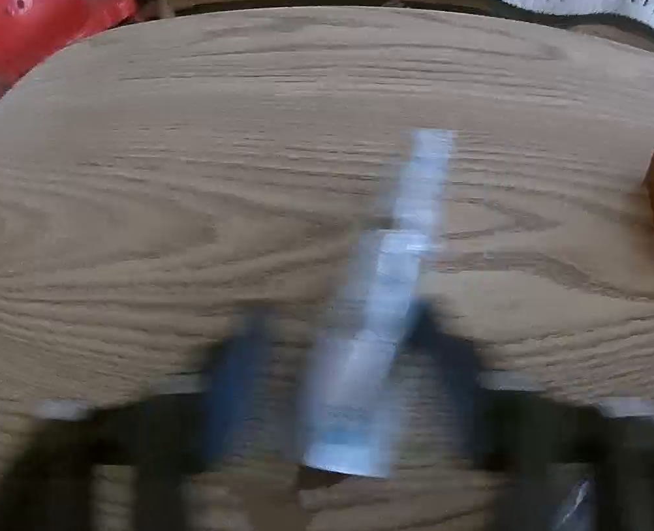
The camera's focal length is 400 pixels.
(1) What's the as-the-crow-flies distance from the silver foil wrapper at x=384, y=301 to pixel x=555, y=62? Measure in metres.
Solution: 0.205
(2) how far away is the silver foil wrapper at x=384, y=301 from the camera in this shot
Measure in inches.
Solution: 5.2
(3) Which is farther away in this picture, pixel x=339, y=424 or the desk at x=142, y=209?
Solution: desk at x=142, y=209
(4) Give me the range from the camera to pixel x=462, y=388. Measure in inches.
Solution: 3.4
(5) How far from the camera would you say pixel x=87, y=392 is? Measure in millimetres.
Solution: 121
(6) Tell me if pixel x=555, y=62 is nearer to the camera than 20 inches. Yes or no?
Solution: yes
